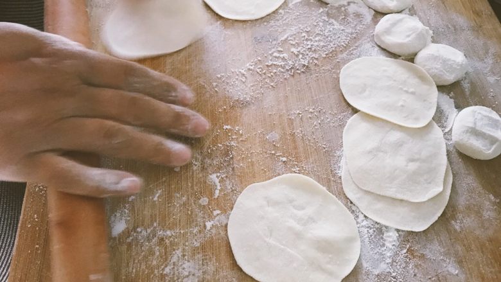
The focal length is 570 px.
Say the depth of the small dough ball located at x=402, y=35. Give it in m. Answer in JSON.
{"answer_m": 0.422}
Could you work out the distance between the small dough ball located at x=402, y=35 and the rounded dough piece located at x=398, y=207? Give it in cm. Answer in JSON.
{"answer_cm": 13.4}
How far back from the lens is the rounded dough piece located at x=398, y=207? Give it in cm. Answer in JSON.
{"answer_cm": 37.0}
